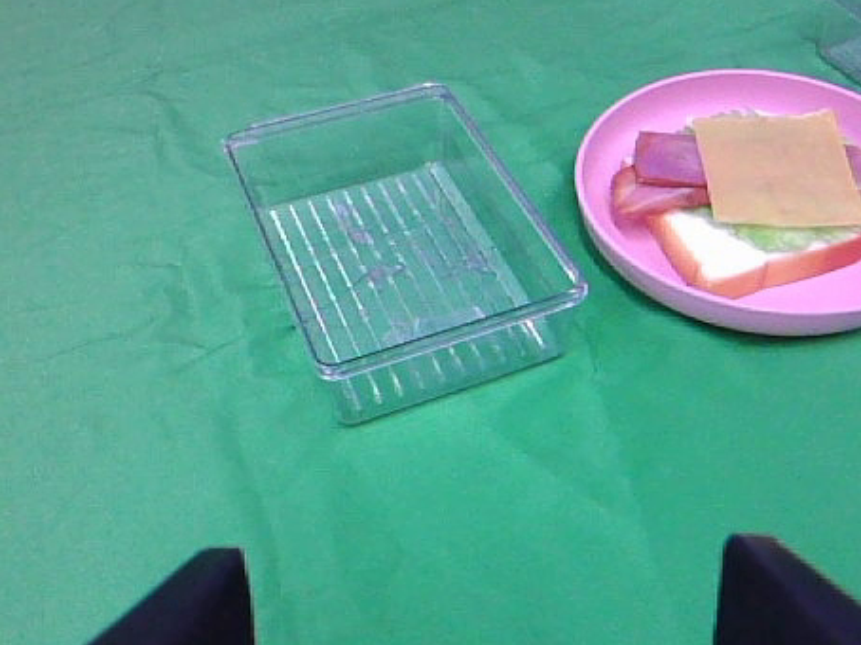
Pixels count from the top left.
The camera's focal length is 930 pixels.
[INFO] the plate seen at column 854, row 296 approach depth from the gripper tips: 371 millimeters
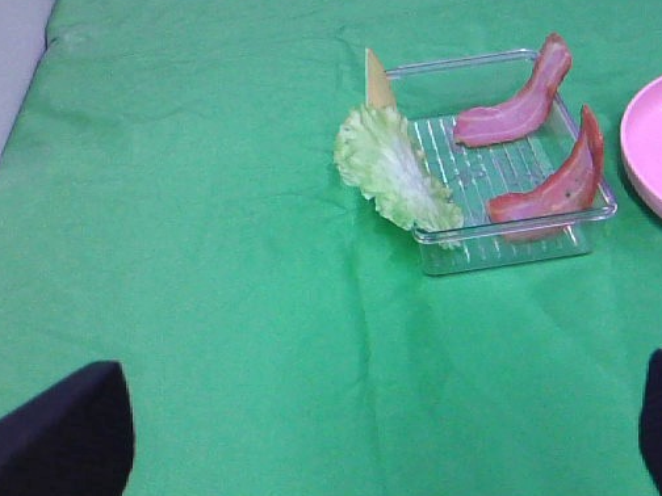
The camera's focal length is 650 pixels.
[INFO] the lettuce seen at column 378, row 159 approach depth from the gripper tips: 324 millimeters
